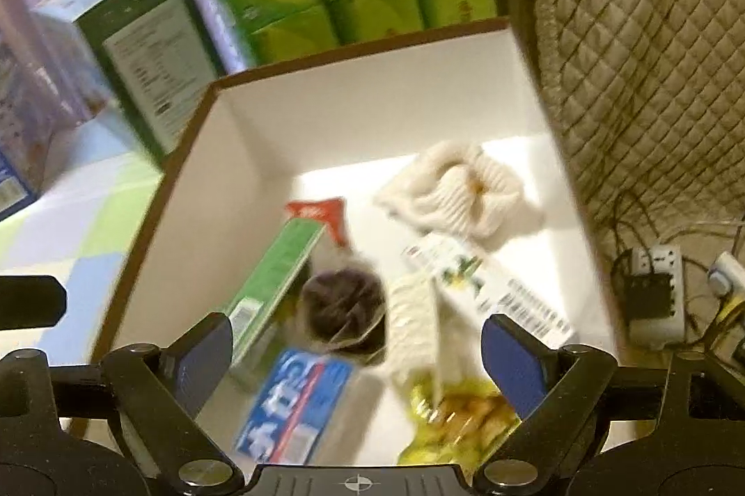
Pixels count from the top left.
The real-world width of the white knitted cloth @ (453, 189) is close to 75 millimeters.
The z-distance from the camera to the white knitted cloth @ (453, 189) is 344 millimeters.
